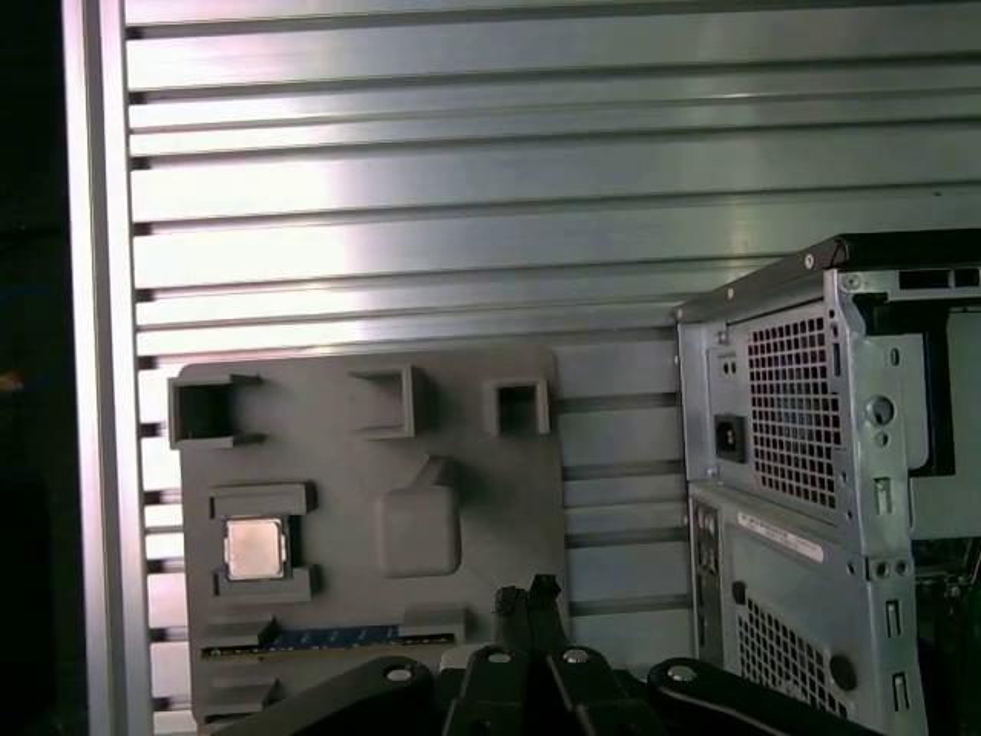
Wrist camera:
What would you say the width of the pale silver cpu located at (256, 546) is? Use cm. 3.4 cm, roughly.
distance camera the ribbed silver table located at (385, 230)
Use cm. Close to 36.3 cm.
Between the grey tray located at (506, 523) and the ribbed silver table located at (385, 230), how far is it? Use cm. 18.7 cm
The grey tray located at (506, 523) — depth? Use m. Approximately 0.352 m.
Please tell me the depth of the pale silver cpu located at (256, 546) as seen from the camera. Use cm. Somewhere near 33.5 cm.
